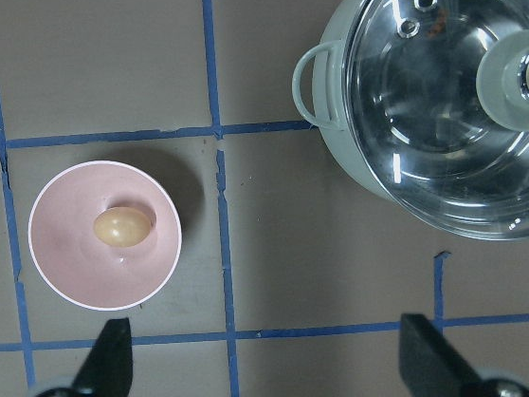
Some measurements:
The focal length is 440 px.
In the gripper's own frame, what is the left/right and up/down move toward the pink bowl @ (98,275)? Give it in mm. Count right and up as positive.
[-154, -89]
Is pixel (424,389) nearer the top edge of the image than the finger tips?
no
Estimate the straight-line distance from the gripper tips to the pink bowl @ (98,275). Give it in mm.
349
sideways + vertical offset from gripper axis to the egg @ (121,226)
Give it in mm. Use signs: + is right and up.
[-124, -33]
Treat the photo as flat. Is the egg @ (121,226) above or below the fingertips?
above
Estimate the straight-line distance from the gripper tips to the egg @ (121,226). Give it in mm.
316
